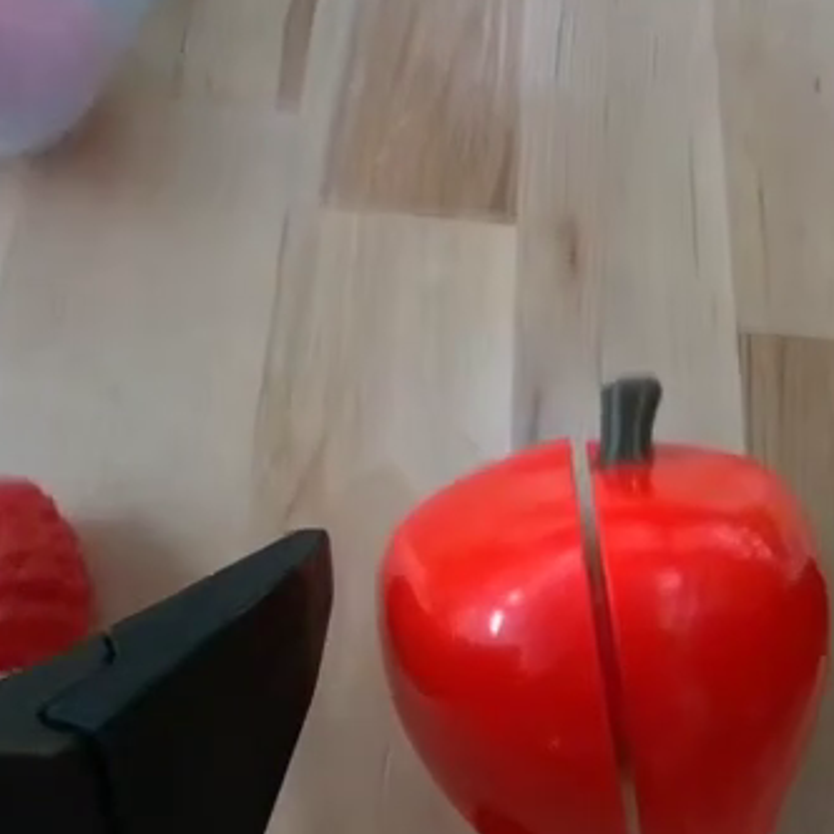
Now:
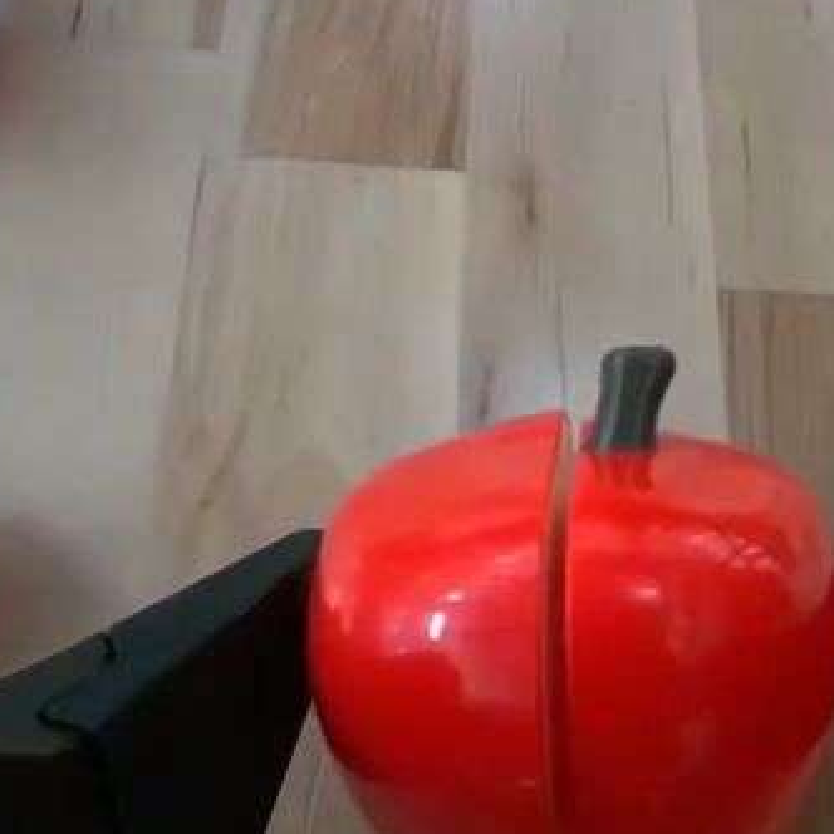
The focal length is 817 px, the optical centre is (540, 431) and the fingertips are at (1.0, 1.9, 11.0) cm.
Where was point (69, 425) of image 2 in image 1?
[174, 438]
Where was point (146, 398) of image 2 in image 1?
[240, 416]
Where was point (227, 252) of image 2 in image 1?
[309, 290]
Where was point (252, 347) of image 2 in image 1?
[331, 374]
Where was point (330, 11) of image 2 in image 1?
[397, 76]
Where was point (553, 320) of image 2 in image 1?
[594, 353]
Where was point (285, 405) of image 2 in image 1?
[360, 425]
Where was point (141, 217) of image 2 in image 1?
[234, 258]
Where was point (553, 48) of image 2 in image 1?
[594, 114]
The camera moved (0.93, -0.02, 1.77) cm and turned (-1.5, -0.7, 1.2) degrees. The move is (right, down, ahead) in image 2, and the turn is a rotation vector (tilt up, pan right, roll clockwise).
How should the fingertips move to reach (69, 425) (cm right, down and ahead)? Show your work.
Same point in image 1: (174, 438)
Lens distortion: small
With the camera's turn undone = (174, 438) rotated by (1.5, 0.7, -1.2) degrees = (186, 424)
Parallax in x = 186 - 69 = 117 px
Pixels from centre = 186 - 540 = -354 px
Depth = (focal length * move right - pixels from centre * move ahead) / parallax = (817 * 0.93 - (-354) * 1.77) / 117 = (759.81 - (-626.58)) / 117 = 1386.39 / 117 = 11.8 cm
Right of the camera = (x - centre x) * depth / focal length = (69 - 540) * 11.8 / 817 = -6.8 cm
Down from the camera = (y - centre y) * depth / focal length = (425 - 431) * 11.8 / 817 = -0.1 cm
Offset = (right, down, depth) - fingertips = (-6.8, -0.1, 11.8) - (1.0, 1.9, 11.0) = (-7.8, -2.0, 0.8) cm
Would closing now pinch that exact spot? no
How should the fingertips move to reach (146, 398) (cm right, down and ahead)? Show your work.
Same point in image 1: (240, 416)
Lens distortion: small
With the camera's turn undone = (240, 416) rotated by (1.5, 0.7, -1.2) degrees = (251, 401)
Parallax in x = 251 - 146 = 105 px
Pixels from centre = 251 - 540 = -289 px
Depth = (focal length * move right - pixels from centre * move ahead) / parallax = (817 * 0.93 - (-289) * 1.77) / 105 = (759.81 - (-511.53)) / 105 = 1271.34 / 105 = 12.1 cm
Right of the camera = (x - centre x) * depth / focal length = (146 - 540) * 12.1 / 817 = -5.8 cm
Down from the camera = (y - centre y) * depth / focal length = (398 - 431) * 12.1 / 817 = -0.5 cm
Offset = (right, down, depth) - fingertips = (-5.8, -0.5, 12.1) - (1.0, 1.9, 11.0) = (-6.8, -2.4, 1.1) cm
Would closing now pinch that exact spot? no
